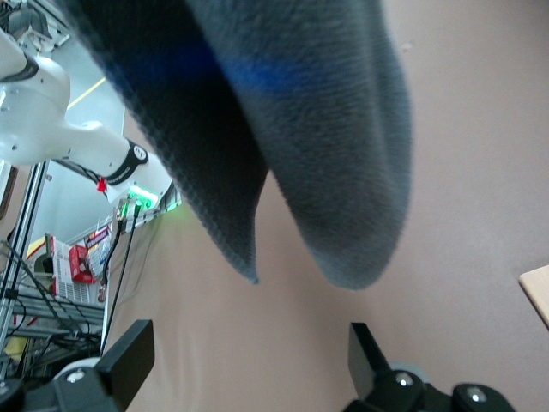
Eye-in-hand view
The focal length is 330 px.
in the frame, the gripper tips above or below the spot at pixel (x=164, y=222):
below
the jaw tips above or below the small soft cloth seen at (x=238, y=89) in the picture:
below
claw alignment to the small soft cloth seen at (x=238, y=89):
left: 0.2 cm, then up: 10.5 cm
